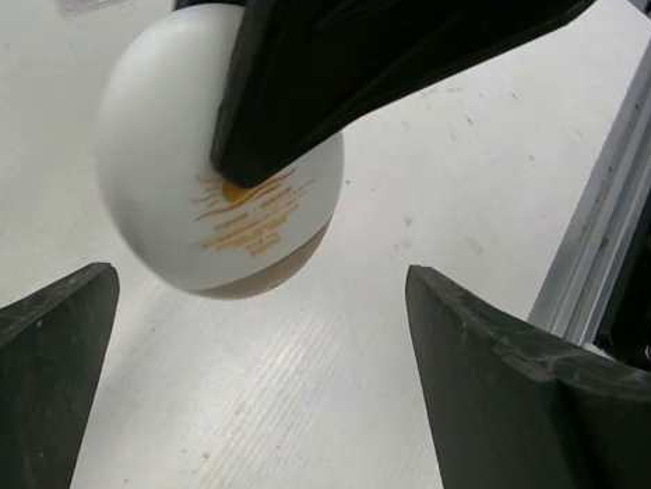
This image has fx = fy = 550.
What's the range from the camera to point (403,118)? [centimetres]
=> 38.8 centimetres
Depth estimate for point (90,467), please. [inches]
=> 10.5 inches
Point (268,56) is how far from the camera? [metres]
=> 0.092 metres
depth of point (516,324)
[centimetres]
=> 10.3 centimetres
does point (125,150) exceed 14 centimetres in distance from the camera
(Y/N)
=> N
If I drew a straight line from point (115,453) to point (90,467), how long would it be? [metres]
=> 0.013 metres
